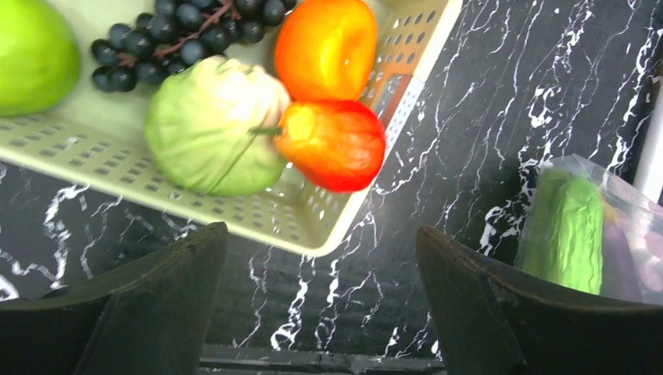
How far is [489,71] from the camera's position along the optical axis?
0.320 m

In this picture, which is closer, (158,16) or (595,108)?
(158,16)

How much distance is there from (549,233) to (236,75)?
30.3 centimetres

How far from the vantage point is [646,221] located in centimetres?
31.9

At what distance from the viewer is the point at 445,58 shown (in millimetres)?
306

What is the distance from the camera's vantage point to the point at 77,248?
0.949 ft

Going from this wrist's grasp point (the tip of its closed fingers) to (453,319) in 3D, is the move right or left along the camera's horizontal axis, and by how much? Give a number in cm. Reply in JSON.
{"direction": "right", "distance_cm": 4.3}

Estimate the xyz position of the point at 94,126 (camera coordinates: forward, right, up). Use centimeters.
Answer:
(25.6, -17.6, 4.9)

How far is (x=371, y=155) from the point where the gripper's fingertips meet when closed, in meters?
0.070

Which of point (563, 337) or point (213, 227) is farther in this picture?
point (213, 227)

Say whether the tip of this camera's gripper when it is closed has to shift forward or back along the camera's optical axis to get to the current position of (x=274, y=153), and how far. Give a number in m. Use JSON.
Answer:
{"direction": "forward", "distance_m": 0.061}

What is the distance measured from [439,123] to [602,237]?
18.4 centimetres

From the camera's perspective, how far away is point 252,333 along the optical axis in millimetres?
358

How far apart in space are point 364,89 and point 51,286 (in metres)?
0.321

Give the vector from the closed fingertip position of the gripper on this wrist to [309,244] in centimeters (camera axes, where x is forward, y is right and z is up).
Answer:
(10.0, -0.9, -2.2)

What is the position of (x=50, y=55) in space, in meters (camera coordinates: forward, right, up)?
(0.196, -0.162, 0.080)

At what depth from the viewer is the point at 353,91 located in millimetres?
244

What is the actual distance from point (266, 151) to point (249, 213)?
0.066m

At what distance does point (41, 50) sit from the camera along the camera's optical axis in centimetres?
19.1

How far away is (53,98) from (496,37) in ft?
1.178

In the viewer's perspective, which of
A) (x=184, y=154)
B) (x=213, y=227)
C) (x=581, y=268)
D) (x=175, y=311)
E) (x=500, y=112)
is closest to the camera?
(x=175, y=311)

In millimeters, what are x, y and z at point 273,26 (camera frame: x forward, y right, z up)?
(240, -37, 117)

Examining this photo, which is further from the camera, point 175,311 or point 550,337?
point 175,311

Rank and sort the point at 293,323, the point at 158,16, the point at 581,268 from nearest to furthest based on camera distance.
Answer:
the point at 158,16 < the point at 581,268 < the point at 293,323

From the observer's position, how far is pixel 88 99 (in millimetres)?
250

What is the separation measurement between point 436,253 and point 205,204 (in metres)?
0.166

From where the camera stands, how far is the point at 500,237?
15.36 inches
